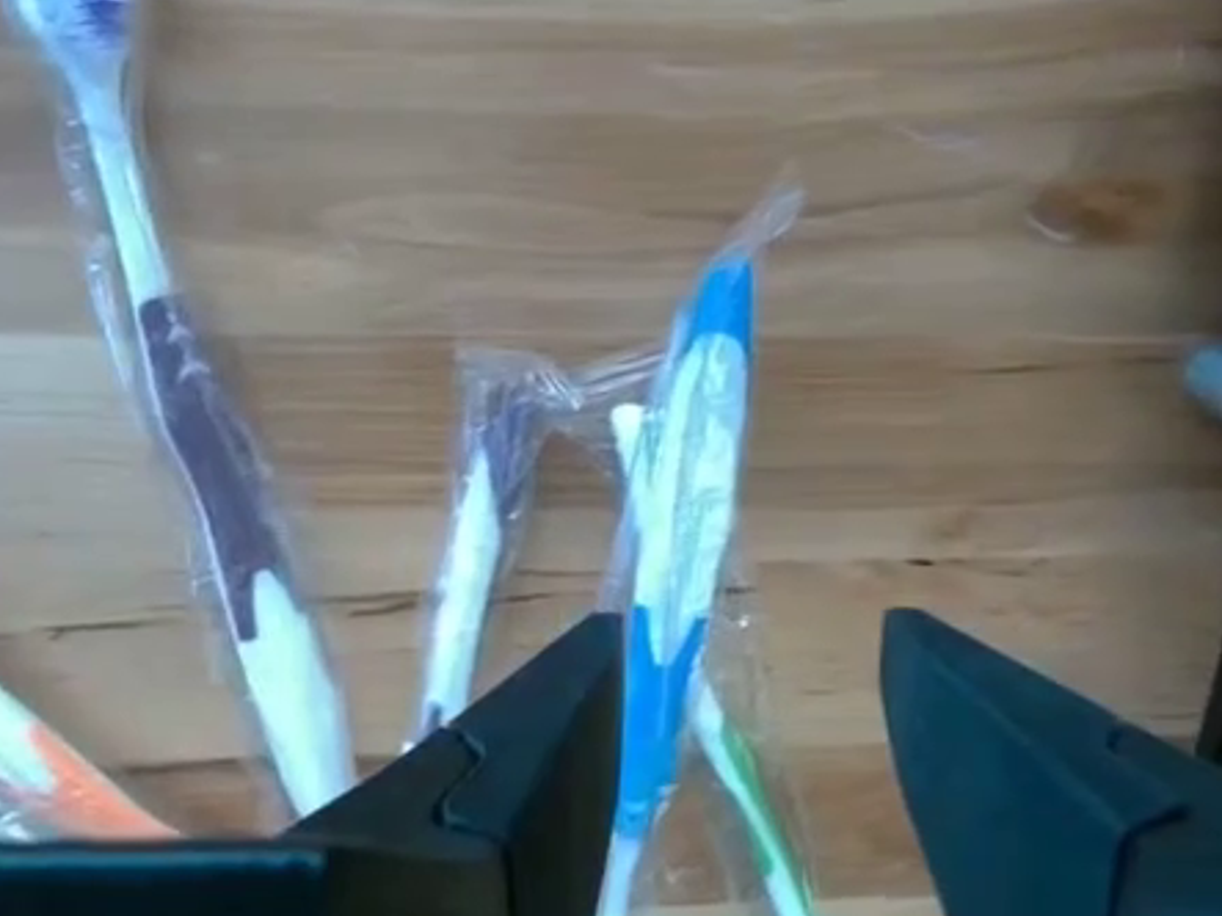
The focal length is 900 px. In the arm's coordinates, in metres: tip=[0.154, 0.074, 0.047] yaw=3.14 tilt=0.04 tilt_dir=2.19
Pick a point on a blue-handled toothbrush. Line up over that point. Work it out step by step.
Blue-handled toothbrush: at (679, 517)
Spot straight below the gripper: (738, 488)
Error right in the image ~ -0.010 m
Error up in the image ~ -0.006 m
Image right, in the arm's axes = (cos(yaw), sin(yaw)) = (cos(3.14), sin(3.14)) = (-1.000, 0.002)
Image up, in the arm's axes = (-sin(yaw), cos(yaw)) = (-0.002, -1.000)
Move = error right * image right + error up * image up = -0.010 * (-1.000, 0.002) + (-0.006) * (-0.002, -1.000) = (0.010, 0.006) m
New position = tip + move = (0.154, 0.074) + (0.010, 0.006) = (0.164, 0.080) m
Length of the move = sqrt(0.010**2 + 0.006**2) = 0.012 m
Lined up already (within 0.02 m)? 0.012 < 0.02, so yes
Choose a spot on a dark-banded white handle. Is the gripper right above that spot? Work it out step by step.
Dark-banded white handle: at (199, 462)
Spot straight below the gripper: (738, 488)
Error right in the image ~ -0.098 m
Error up in the image ~ 0.000 m
Image right, in the arm's axes = (cos(yaw), sin(yaw)) = (cos(3.14), sin(3.14)) = (-1.000, 0.002)
Image up, in the arm's axes = (-sin(yaw), cos(yaw)) = (-0.002, -1.000)
Move = error right * image right + error up * image up = -0.098 * (-1.000, 0.002) + 0.000 * (-0.002, -1.000) = (0.098, 0.000) m
New position = tip + move = (0.154, 0.074) + (0.098, 0.000) = (0.252, 0.074) m
Length of the move = sqrt(0.098**2 + 0.000**2) = 0.098 m
Lined up (within 0.02 m)? 0.098 >= 0.02, so no
